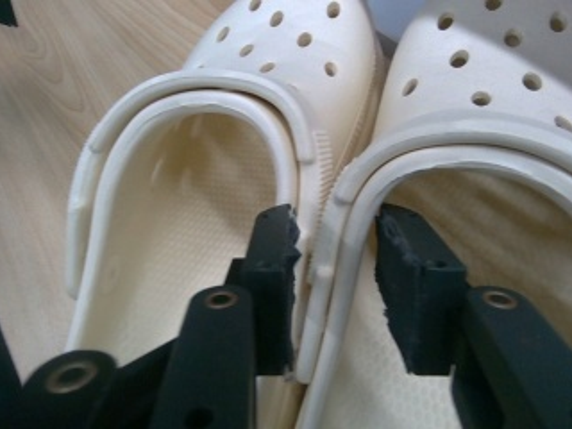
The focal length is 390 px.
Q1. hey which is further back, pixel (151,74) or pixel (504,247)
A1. Pixel (151,74)

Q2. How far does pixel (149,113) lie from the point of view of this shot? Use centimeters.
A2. 12 cm

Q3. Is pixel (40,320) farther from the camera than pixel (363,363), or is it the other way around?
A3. Pixel (40,320)

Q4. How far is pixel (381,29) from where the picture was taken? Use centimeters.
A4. 24 cm

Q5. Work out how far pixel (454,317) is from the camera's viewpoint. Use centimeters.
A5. 7 cm

